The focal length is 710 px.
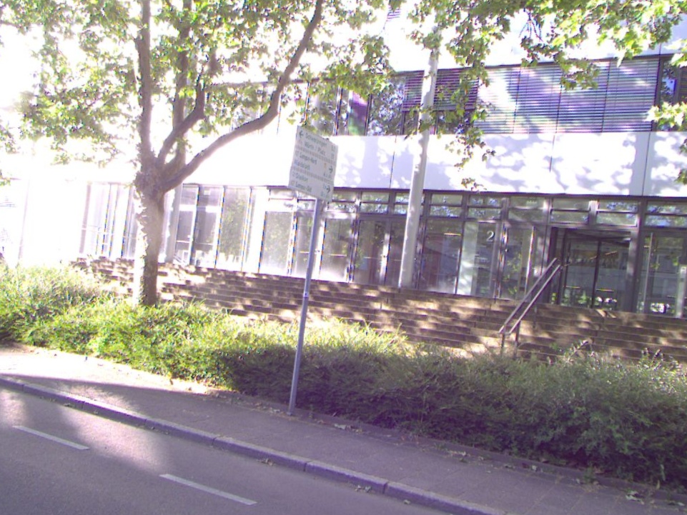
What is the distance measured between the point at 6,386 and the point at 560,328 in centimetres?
1119

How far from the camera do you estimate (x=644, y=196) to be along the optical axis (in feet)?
65.3

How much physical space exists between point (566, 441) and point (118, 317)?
723 cm

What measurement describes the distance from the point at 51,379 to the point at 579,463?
274 inches

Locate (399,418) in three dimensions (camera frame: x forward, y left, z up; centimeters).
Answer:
(875, -68, -194)

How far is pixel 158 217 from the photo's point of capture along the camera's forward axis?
1176 cm

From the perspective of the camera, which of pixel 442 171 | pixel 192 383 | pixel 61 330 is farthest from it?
pixel 442 171

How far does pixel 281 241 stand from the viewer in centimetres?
2645

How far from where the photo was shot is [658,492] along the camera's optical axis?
7.24 metres

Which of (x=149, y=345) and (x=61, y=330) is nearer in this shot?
(x=149, y=345)

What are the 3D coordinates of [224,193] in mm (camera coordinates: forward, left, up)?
(32773, 5603, 2835)

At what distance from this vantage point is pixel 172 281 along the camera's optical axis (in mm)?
20712

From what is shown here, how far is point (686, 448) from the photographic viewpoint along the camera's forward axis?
736 centimetres

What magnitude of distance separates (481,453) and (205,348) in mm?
4289

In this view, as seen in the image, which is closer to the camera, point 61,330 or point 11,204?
point 61,330

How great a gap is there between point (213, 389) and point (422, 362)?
9.90ft

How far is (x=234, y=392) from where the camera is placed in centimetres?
997

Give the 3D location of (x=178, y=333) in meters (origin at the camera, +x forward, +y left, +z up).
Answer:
(11.05, 2.64, -1.17)

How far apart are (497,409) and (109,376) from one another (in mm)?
5622

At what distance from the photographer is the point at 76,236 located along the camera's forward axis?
30.2m

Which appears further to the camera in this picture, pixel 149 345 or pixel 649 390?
pixel 149 345

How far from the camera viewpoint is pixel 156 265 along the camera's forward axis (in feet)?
38.4

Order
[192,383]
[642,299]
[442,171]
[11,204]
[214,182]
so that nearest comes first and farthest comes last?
1. [192,383]
2. [642,299]
3. [442,171]
4. [214,182]
5. [11,204]
